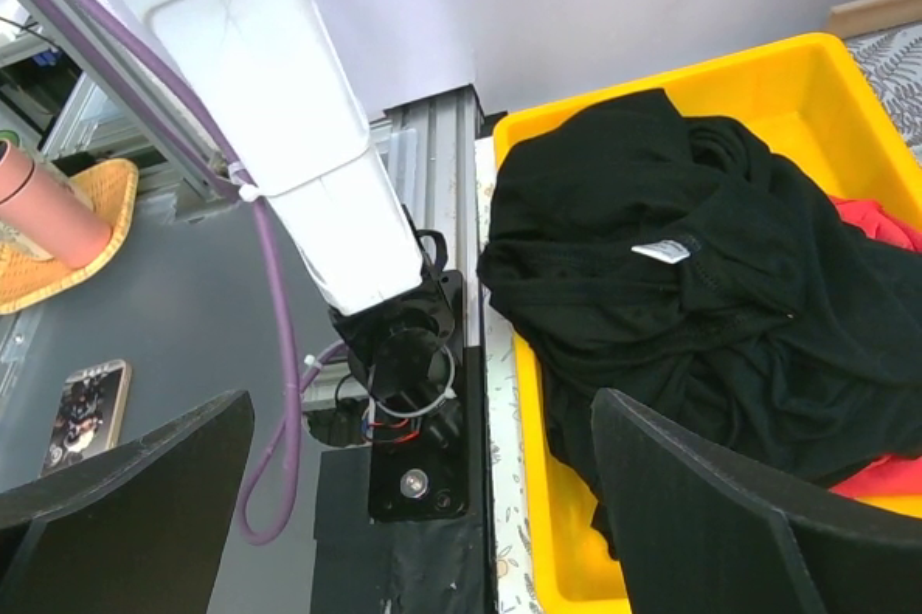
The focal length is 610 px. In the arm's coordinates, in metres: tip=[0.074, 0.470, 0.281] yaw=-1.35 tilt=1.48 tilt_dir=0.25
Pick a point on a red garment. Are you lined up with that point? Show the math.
Red garment: pixel (893, 475)
Where the gripper would land if lowered straight down: (553, 580)
Gap right in the picture ~ 0.170 m
Gap up in the picture ~ 0.042 m
Picture right, in the arm's axes = (cos(yaw), sin(yaw)) = (cos(-1.35), sin(-1.35)) = (0.219, -0.976)
Picture up, in the arm's axes = (-sin(yaw), cos(yaw)) = (0.976, 0.219)
Move = gap right * picture right + gap up * picture up = 0.170 * (0.219, -0.976) + 0.042 * (0.976, 0.219) = (0.078, -0.157) m
Target = tip + move = (0.074, 0.470) + (0.078, -0.157) = (0.152, 0.313) m
Distance to move = sqrt(0.078**2 + (-0.157)**2) = 0.175 m
Lined up (within 0.02 m)? 0.175 >= 0.02, so no
